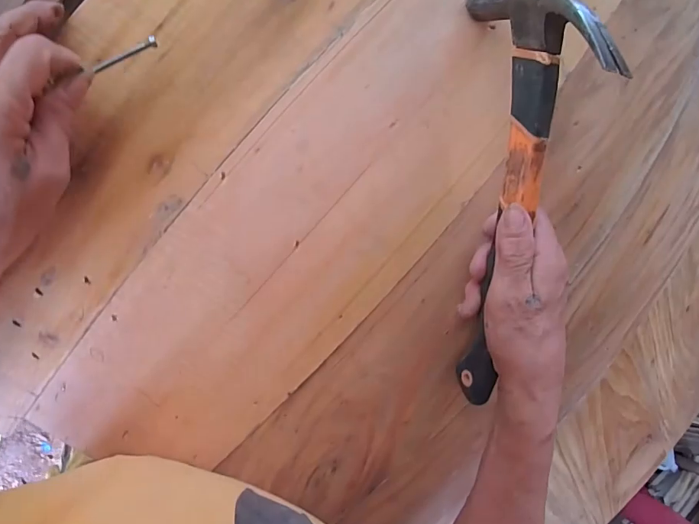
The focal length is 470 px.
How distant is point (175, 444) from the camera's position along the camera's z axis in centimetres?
33.7

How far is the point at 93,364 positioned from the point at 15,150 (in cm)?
17.7

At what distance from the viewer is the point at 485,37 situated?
32.7cm

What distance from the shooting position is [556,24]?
0.254 m

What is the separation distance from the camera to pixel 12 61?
0.555 ft

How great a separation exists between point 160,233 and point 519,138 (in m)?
0.249

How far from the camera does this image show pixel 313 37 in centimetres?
28.4

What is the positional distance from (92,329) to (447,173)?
0.924 ft

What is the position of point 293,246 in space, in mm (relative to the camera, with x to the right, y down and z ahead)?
(-38, -11, 320)

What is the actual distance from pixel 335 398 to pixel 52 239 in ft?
0.815

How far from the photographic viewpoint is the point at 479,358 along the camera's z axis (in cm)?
36.9

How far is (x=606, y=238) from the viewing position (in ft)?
1.413

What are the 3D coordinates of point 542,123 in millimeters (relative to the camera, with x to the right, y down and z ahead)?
(133, -92, 286)

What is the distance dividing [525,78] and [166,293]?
11.12 inches

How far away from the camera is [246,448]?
0.359 metres

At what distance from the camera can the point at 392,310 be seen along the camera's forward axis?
1.198ft

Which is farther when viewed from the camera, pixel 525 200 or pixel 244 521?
pixel 525 200

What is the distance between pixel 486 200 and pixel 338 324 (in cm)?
15.4

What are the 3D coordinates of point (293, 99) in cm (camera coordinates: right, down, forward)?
(-3.2, -10.5, 29.1)
